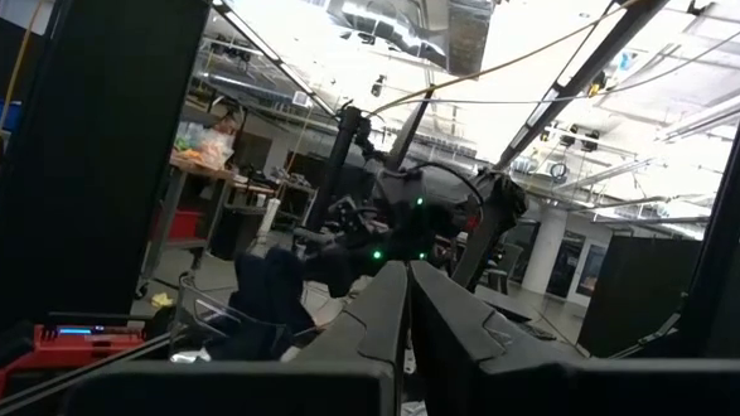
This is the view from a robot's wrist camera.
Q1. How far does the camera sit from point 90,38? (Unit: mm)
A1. 1364mm from the camera.

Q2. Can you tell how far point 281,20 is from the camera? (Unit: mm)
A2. 3991mm, roughly.

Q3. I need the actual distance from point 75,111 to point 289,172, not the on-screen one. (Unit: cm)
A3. That's roughly 378.4cm.

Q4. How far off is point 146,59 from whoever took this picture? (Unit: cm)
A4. Depth: 155.1cm.

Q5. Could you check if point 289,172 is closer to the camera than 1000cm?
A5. yes

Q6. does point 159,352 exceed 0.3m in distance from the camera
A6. yes

